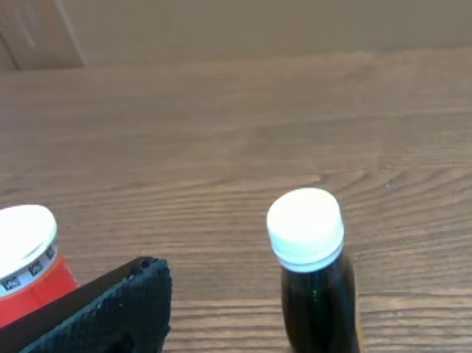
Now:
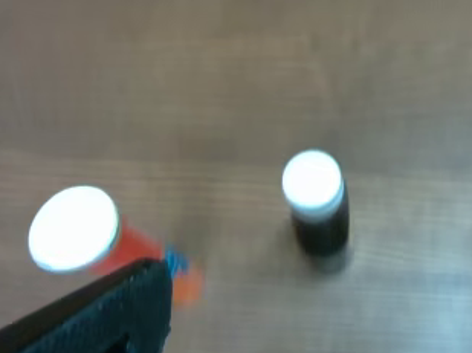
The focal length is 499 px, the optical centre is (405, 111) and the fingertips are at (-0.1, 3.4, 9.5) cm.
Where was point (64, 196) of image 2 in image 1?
out of view
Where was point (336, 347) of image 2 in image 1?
out of view
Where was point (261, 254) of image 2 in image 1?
out of view
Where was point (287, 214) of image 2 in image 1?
[284, 340]
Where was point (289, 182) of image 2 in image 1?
[276, 220]
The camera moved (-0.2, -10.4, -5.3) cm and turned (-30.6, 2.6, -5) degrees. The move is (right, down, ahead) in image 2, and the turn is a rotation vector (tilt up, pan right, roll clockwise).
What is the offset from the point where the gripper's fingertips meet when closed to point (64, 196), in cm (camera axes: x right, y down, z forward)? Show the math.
Match in image 1: out of view, so can't triangulate
Estimated depth ≈ 21.3 cm
Right of the camera ≈ -14.8 cm
Down from the camera ≈ 3.7 cm
Offset = (right, down, depth) - fingertips = (-14.8, 3.7, 21.3) - (-0.1, 3.4, 9.5) = (-14.7, 0.3, 11.8) cm
Would the fingertips close on that exact spot? no
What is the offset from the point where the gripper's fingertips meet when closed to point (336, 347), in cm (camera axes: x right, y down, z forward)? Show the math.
Match in image 1: out of view, so can't triangulate
Estimated depth ≈ 31.0 cm
Right of the camera = (x - centre x) * depth / focal length = (336 - 405) * 31.0 / 499 = -4.3 cm
Down from the camera = (y - centre y) * depth / focal length = (347 - 111) * 31.0 / 499 = 14.7 cm
Offset = (right, down, depth) - fingertips = (-4.3, 14.7, 31.0) - (-0.1, 3.4, 9.5) = (-4.2, 11.3, 21.5) cm
Would the fingertips close on that exact spot? no
